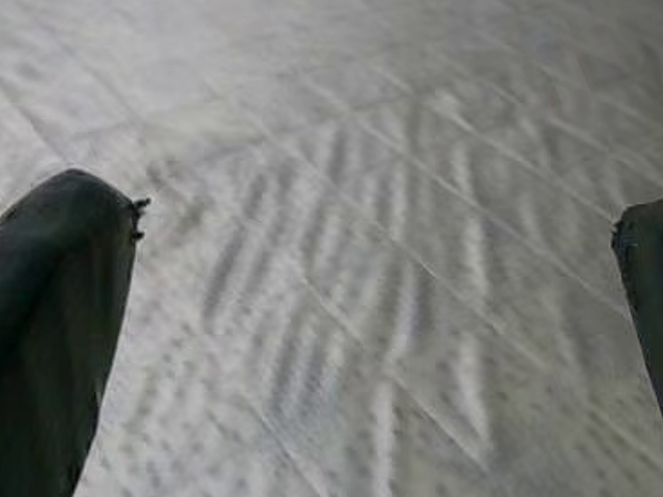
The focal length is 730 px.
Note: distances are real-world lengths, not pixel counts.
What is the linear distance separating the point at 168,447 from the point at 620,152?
549 mm

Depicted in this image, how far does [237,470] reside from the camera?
47.4 centimetres

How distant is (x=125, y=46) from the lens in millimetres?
867

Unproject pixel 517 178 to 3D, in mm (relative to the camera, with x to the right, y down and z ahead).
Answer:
(182, -69, 724)

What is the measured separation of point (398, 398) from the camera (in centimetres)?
52.3

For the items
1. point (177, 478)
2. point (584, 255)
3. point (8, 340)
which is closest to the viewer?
point (8, 340)

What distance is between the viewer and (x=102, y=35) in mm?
883

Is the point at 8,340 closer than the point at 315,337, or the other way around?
the point at 8,340

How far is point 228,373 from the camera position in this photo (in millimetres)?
528

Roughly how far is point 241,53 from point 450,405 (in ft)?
1.710

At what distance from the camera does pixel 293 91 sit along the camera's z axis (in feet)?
2.662

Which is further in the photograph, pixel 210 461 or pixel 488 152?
pixel 488 152

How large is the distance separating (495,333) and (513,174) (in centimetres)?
21.4

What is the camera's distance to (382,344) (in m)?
0.556

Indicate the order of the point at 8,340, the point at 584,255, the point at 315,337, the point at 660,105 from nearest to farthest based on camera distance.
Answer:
1. the point at 8,340
2. the point at 315,337
3. the point at 584,255
4. the point at 660,105

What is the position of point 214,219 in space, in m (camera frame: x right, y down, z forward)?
(-0.102, -0.025, 0.645)

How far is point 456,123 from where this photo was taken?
788 millimetres

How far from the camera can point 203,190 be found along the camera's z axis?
0.674 m

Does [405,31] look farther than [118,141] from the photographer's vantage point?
Yes

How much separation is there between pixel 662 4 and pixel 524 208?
576mm

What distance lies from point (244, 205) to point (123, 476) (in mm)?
270

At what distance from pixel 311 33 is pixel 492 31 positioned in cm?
24.1

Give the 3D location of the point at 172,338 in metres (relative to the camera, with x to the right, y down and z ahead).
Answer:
(-0.116, 0.066, 0.546)
